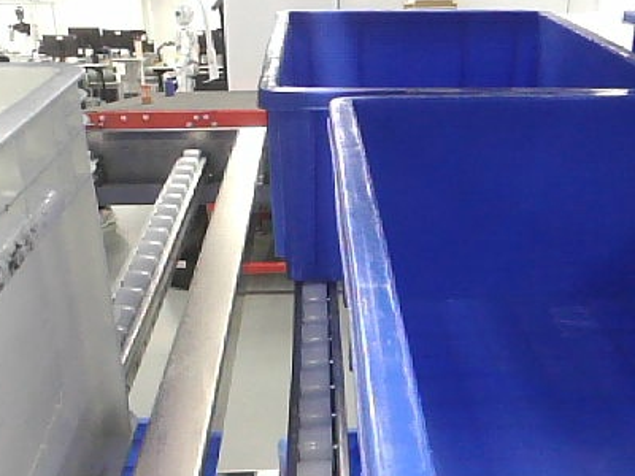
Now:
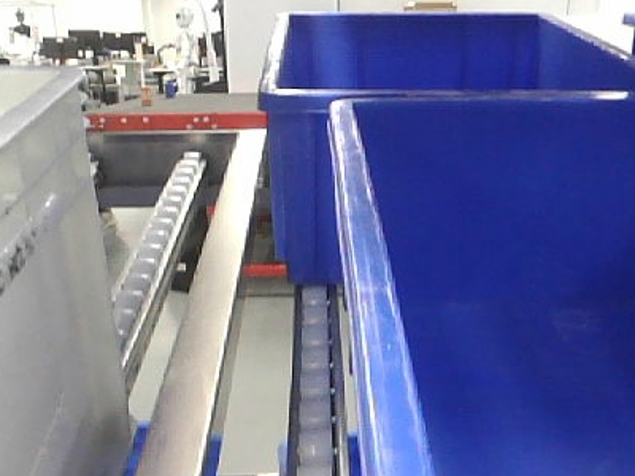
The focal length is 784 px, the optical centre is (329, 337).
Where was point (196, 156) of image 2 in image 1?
[195, 153]
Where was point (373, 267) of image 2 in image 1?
[373, 263]
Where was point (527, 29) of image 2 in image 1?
[527, 26]
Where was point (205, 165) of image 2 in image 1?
[205, 163]
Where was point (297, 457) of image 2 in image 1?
[297, 453]
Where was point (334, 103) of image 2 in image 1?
[334, 101]
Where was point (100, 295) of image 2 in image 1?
[100, 292]
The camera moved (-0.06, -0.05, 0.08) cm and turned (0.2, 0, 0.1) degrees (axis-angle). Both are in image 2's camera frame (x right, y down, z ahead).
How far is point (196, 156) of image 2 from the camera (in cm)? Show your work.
In image 1: (195, 153)
Lens distortion: small
Without the rotation = (195, 153) rotated by (-0.2, 0, -0.1) degrees = (195, 156)
Disparity in x = 195 - 196 = -1 px, too small to triangulate
Estimated depth ≈ 103.3 cm
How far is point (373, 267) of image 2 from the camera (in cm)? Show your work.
In image 1: (373, 263)
Lens distortion: small
Without the rotation = (373, 263) rotated by (-0.2, 0, -0.1) degrees = (373, 266)
Disparity in y = 266 - 267 = -1 px, too small to triangulate
Estimated depth ≈ 32.7 cm
